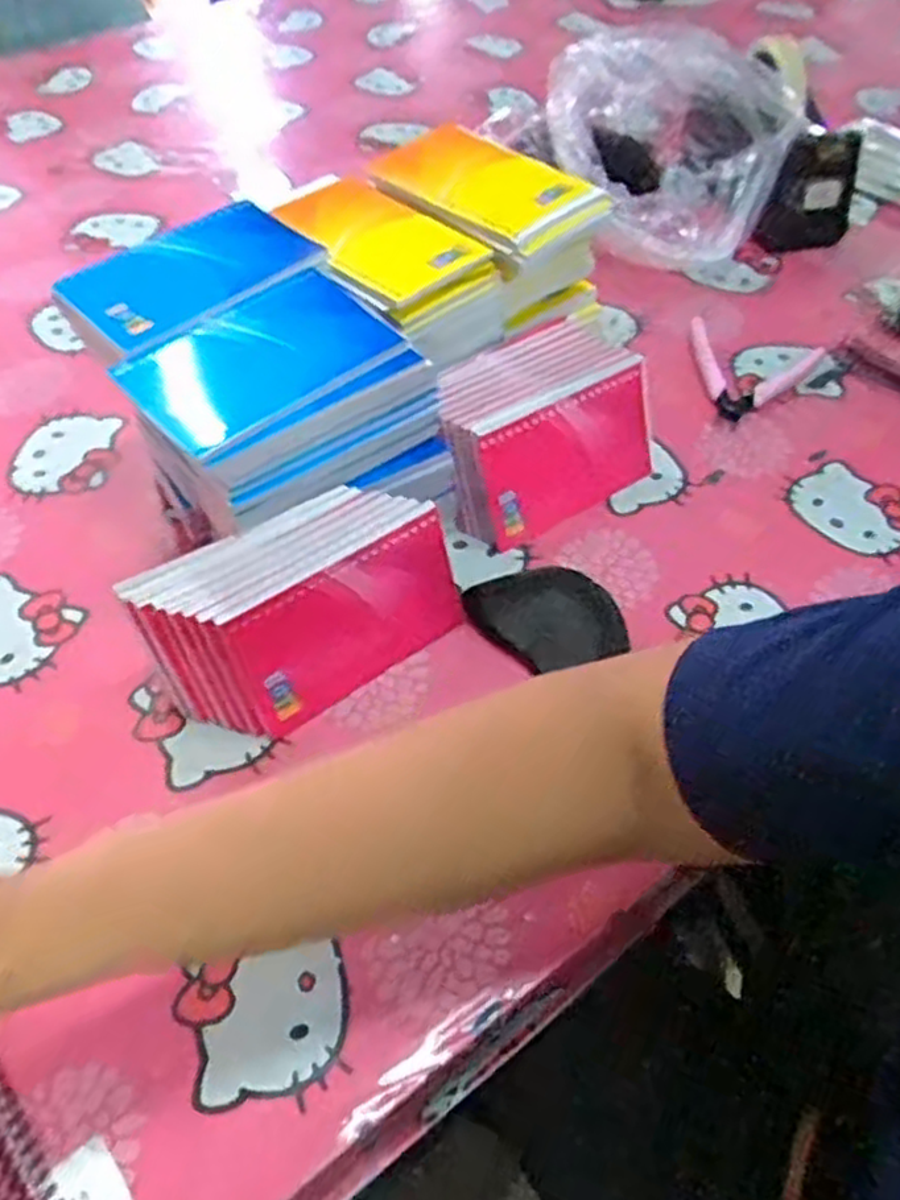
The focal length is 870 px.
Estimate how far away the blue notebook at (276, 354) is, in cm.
45.3
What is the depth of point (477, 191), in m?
0.548
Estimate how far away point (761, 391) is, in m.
0.655
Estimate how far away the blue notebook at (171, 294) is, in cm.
48.2
